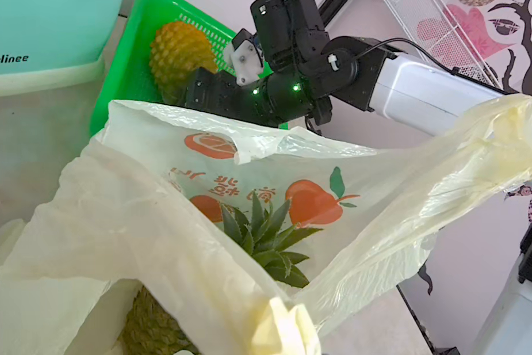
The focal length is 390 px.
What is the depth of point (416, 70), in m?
0.36
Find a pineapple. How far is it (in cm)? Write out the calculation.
Pixel: (180, 46)
Opposite edges: (152, 72), (210, 46)
Size in the image = √((210 - 152)² + (72 - 46)²) = 64 px
True size ≈ 9.6 cm
Depth = focal length · true size / size in the image = 390 · 9.6 / 64 = 58.5 cm
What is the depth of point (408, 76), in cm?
36.4
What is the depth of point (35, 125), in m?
0.46
